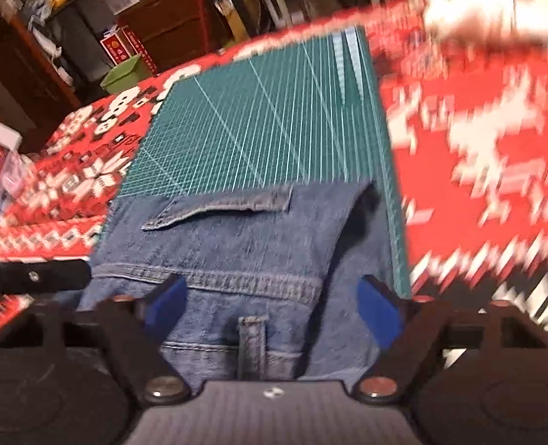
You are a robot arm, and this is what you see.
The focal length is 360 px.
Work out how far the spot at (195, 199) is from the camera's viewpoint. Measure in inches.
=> It's roughly 11.2 inches from the lens.
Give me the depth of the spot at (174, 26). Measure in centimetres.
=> The camera is 158.7 centimetres from the spot at (174, 26).
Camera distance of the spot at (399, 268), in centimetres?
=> That's 21.3 centimetres.
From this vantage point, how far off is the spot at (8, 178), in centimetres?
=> The depth is 132.4 centimetres.
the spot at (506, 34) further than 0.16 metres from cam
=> yes
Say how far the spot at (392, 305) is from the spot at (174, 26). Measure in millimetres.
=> Roughly 1874 millimetres.
